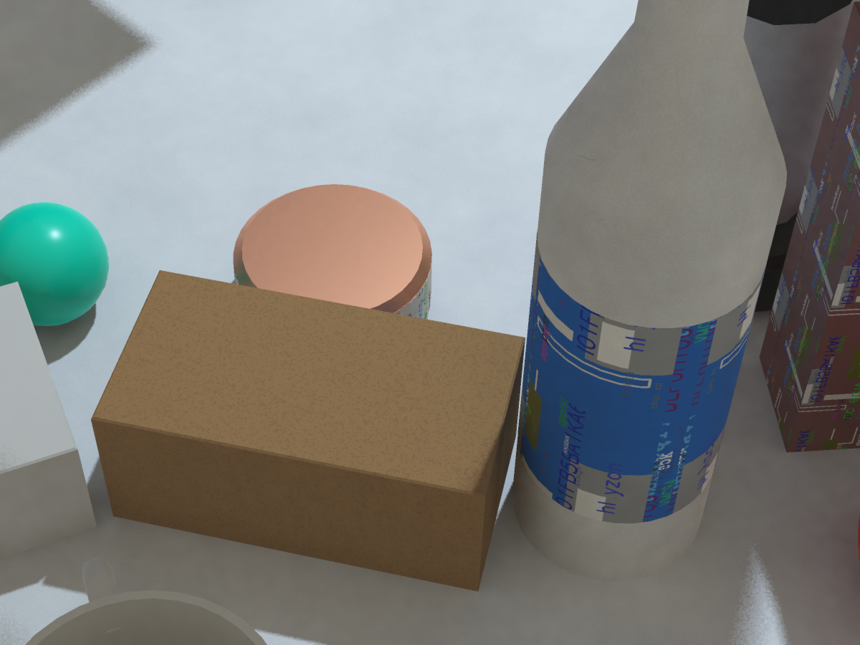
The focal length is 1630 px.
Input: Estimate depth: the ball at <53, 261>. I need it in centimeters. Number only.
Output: 67.1
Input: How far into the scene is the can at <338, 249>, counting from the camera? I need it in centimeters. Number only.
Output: 69.3
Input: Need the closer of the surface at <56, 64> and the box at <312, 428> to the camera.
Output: box at <312, 428>
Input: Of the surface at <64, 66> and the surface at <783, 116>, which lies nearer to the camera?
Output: surface at <783, 116>
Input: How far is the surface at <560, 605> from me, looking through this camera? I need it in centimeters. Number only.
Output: 62.2
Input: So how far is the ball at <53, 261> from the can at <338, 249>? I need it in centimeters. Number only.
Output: 11.8
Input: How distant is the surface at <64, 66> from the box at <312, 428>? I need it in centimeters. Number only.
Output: 31.6
